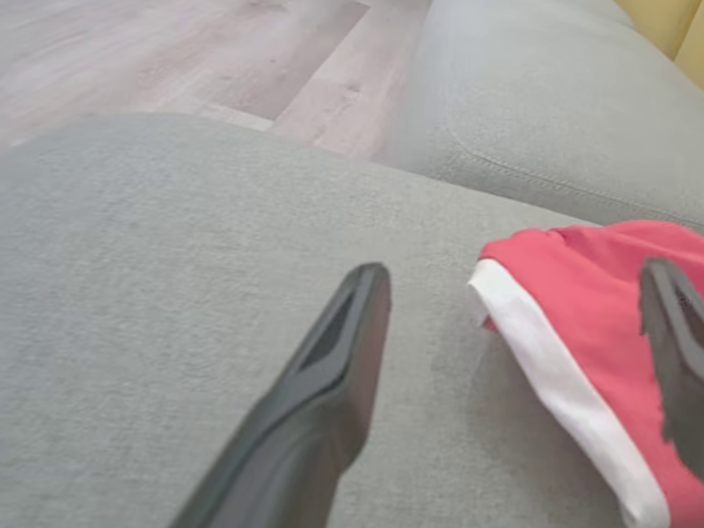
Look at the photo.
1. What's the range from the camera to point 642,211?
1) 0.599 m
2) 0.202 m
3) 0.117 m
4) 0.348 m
1)
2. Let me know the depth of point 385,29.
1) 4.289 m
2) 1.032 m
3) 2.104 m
3)
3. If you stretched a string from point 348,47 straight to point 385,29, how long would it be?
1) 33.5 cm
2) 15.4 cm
1)
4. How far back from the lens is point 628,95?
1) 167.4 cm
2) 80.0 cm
2)
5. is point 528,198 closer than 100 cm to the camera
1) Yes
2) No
1)
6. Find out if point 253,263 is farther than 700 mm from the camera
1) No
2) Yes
1)
